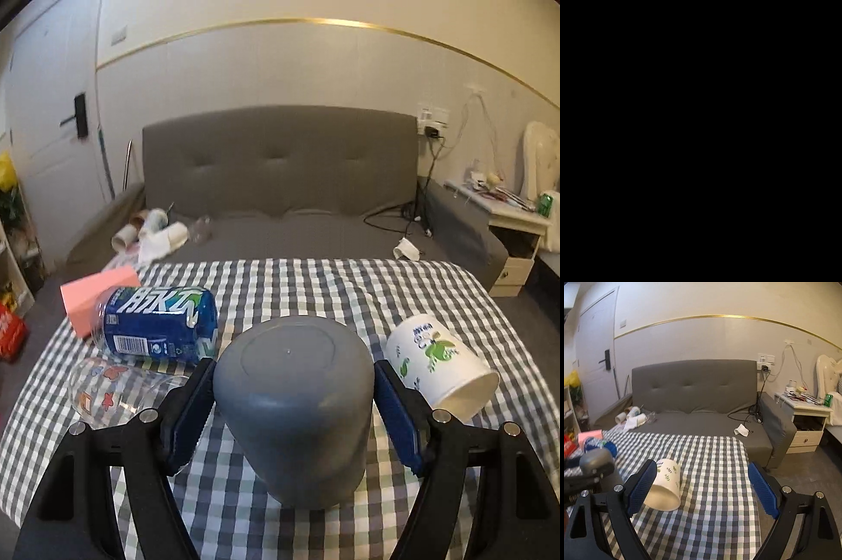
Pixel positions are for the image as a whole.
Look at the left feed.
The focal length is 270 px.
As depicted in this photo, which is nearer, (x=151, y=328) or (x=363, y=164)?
(x=151, y=328)

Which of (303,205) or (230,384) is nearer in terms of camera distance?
(230,384)

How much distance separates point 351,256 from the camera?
76.9cm

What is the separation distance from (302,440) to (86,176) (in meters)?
1.599

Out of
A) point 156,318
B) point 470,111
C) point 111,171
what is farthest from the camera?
point 111,171

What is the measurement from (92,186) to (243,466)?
1536 millimetres

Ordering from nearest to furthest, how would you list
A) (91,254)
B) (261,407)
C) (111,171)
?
(261,407), (91,254), (111,171)

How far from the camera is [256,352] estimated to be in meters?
0.101

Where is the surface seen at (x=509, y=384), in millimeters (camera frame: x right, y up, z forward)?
(224, -100, 172)

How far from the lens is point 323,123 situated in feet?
2.942

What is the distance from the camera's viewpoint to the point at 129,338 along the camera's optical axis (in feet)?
0.626

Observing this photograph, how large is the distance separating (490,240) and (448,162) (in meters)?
0.647

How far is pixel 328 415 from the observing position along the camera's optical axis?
0.247 ft

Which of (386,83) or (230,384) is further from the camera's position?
(386,83)

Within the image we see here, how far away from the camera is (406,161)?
36.49 inches

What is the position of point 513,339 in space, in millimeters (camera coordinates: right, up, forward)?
(273, -66, 215)

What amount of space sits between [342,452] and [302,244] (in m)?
0.776

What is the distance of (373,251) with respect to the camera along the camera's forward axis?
0.786m

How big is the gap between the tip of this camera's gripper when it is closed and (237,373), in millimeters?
43

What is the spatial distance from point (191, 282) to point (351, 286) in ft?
0.662

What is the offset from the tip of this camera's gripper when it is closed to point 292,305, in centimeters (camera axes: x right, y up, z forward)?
(0.6, 1.5, 15.8)

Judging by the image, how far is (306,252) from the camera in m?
0.798

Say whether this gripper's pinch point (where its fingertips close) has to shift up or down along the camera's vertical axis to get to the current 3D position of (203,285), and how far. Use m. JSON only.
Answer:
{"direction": "up", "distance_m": 0.037}

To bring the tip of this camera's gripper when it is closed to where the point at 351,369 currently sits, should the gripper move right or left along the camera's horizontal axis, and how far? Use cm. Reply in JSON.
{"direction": "right", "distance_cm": 1.8}

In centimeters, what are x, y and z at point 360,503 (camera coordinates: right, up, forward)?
(5.0, -14.5, 12.0)

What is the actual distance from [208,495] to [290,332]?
0.134m

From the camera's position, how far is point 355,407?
79mm
